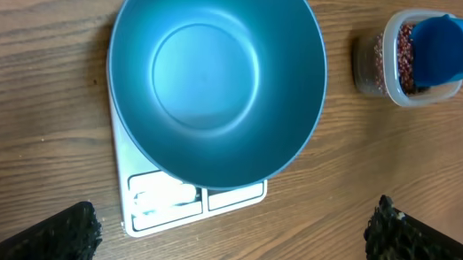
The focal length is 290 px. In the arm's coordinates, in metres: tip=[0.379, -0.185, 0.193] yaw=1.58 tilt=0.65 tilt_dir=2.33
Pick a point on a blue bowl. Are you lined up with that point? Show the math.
Blue bowl: pixel (217, 60)
Where the gripper would land if it went straight down: (162, 165)
Offset right in the picture ≈ 0.066 m
Offset up in the picture ≈ 0.079 m
Picture right, in the arm's axes = (cos(yaw), sin(yaw)) = (cos(1.58), sin(1.58)) = (-0.009, 1.000)
Picture up, in the arm's axes = (-sin(yaw), cos(yaw)) = (-1.000, -0.009)
Move = offset right * picture right + offset up * picture up = 0.066 * (-0.009, 1.000) + 0.079 * (-1.000, -0.009) = (-0.080, 0.065) m
Goal = tip + move = (0.379, -0.185) + (-0.080, 0.065) = (0.299, -0.120) m
Length of the move = sqrt((-0.080)^2 + 0.065^2) = 0.103 m
Lined up (within 0.02 m)? 0.103 >= 0.02, so no
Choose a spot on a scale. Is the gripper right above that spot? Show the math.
Scale: pixel (164, 203)
Where the gripper would land if it went straight down: (162, 165)
Offset right in the picture ≈ 0.024 m
Offset up in the picture ≈ -0.054 m
Picture right, in the arm's axes = (cos(yaw), sin(yaw)) = (cos(1.58), sin(1.58)) = (-0.009, 1.000)
Picture up, in the arm's axes = (-sin(yaw), cos(yaw)) = (-1.000, -0.009)
Move = offset right * picture right + offset up * picture up = 0.024 * (-0.009, 1.000) + (-0.054) * (-1.000, -0.009) = (0.054, 0.024) m
Goal = tip + move = (0.379, -0.185) + (0.054, 0.024) = (0.433, -0.161) m
Length of the move = sqrt(0.054^2 + 0.024^2) = 0.059 m
Lined up (within 0.02 m)? 0.059 >= 0.02, so no
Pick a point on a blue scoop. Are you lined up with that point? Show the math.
Blue scoop: pixel (448, 38)
Where the gripper would land if it went straight down: (162, 165)
Offset right in the picture ≈ 0.341 m
Offset up in the picture ≈ 0.123 m
Picture right, in the arm's axes = (cos(yaw), sin(yaw)) = (cos(1.58), sin(1.58)) = (-0.009, 1.000)
Picture up, in the arm's axes = (-sin(yaw), cos(yaw)) = (-1.000, -0.009)
Move = offset right * picture right + offset up * picture up = 0.341 * (-0.009, 1.000) + 0.123 * (-1.000, -0.009) = (-0.126, 0.340) m
Goal = tip + move = (0.379, -0.185) + (-0.126, 0.340) = (0.253, 0.155) m
Length of the move = sqrt((-0.126)^2 + 0.340^2) = 0.363 m
Lined up (within 0.02 m)? 0.363 >= 0.02, so no
